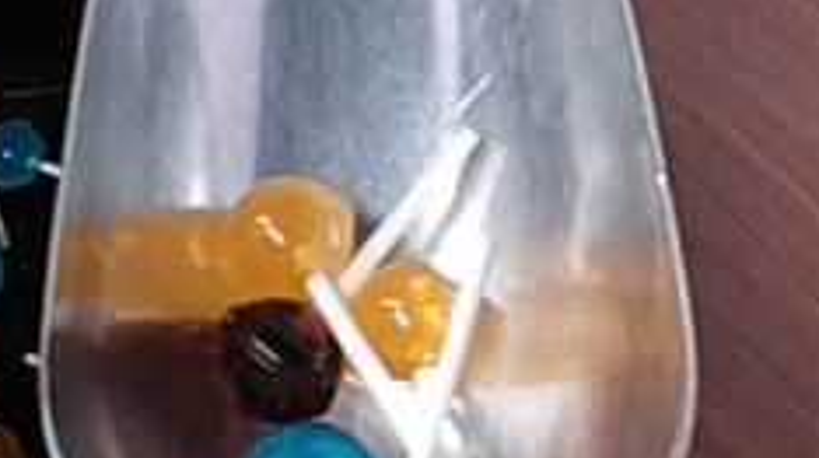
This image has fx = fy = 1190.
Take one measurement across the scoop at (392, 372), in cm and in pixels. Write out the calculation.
True span ≈ 5.9 cm
Opposite edges: (47, 372), (694, 372)
Apparent span = 694 − 47 = 647 px
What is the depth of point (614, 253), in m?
0.116
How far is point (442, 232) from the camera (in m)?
0.129
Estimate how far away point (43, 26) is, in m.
0.260
